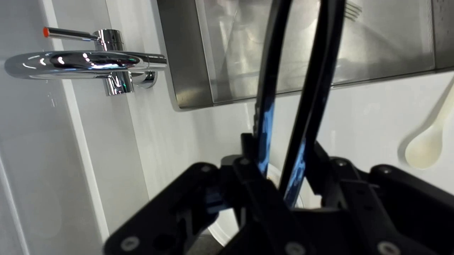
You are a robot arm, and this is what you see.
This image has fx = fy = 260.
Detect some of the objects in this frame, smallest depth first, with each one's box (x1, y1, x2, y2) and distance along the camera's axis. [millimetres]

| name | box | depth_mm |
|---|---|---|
| chrome faucet | [5, 27, 167, 96] | 240 |
| white plastic spoon | [405, 85, 454, 169] | 313 |
| stainless steel sink | [157, 0, 454, 109] | 478 |

